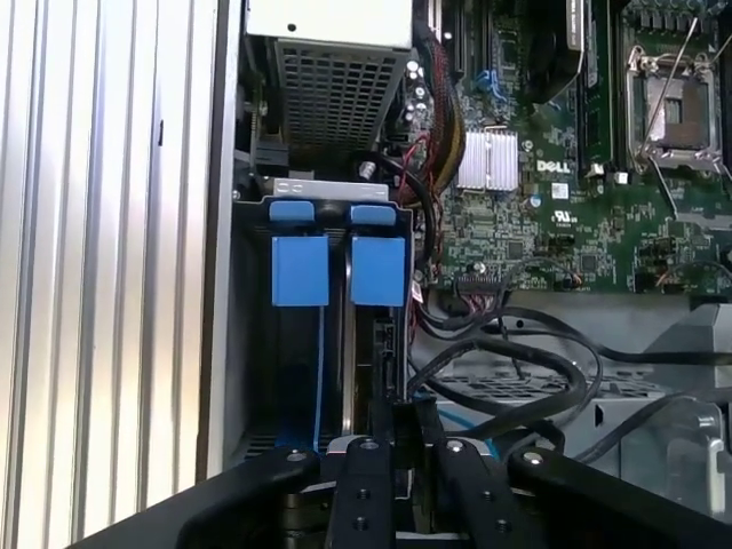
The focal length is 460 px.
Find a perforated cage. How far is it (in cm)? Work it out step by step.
Pixel: (339, 88)
Edges: (284, 93), (390, 102)
Size in pixels = sqrt((390 - 284)**2 + (102 - 93)**2) = 106 px
Real size ~ 4.9 cm
Distance = focal length * real size / size in pixels = 460 * 4.9 / 106 = 21.3 cm
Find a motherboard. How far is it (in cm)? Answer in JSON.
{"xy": [615, 188], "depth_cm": 34.0}
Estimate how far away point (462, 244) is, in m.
0.319
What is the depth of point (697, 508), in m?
0.189
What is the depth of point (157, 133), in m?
0.319
